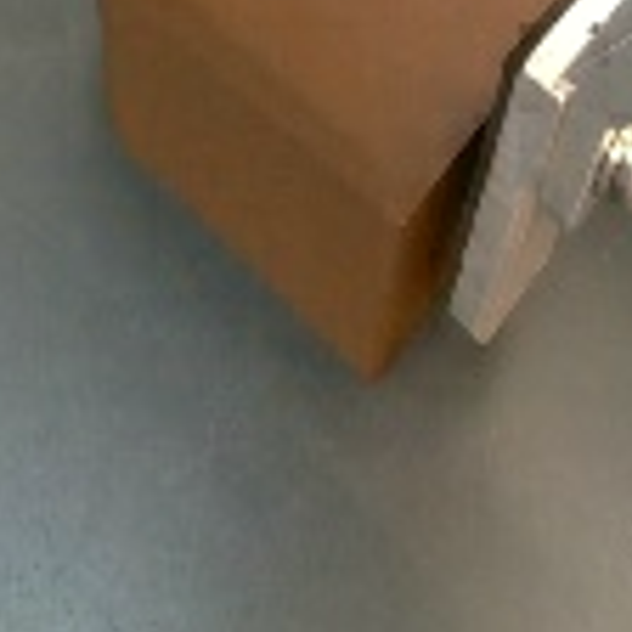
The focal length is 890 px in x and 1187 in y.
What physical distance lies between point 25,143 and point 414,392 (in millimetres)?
76

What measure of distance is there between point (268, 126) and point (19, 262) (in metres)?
0.05

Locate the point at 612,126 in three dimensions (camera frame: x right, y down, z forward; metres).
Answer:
(0.037, -0.018, 0.113)

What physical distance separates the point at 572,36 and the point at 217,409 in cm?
6.4

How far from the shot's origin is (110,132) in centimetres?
15.8

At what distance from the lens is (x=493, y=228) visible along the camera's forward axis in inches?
4.91

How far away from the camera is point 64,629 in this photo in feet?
0.39

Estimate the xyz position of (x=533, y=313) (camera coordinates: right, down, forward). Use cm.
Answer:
(3.6, -0.1, 15.0)

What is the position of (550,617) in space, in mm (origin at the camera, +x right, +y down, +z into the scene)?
(32, 31, 127)

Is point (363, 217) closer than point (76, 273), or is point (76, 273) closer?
point (363, 217)

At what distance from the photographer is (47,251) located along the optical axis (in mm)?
145

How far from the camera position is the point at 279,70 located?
12.6 cm

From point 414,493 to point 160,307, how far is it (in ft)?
0.15

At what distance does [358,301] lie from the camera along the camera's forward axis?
0.430 feet

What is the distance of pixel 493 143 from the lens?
0.12m

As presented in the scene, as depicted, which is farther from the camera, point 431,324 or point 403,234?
point 431,324

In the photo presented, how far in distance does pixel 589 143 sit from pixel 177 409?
6.5cm

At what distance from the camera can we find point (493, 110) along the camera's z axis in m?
0.12

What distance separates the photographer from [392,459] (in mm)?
135

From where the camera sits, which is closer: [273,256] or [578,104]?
[578,104]

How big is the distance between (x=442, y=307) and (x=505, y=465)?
2.3cm
